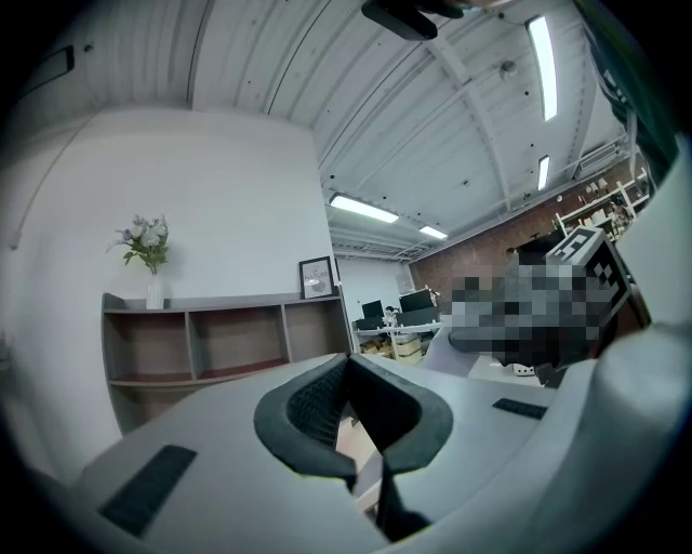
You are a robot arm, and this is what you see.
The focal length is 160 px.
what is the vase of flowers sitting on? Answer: the grey shelf unit
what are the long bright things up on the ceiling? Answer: lights
What distance separates the point at (x=346, y=203) from the point seen at (x=215, y=347)? Report lengths in metres. A rough figure will do. Answer: Roughly 1.9 metres.
Out of the point at (x=217, y=221) and the point seen at (x=215, y=347), which is closer in? Answer: The point seen at (x=215, y=347) is the nearer one.
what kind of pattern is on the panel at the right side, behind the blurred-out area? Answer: black and white squares
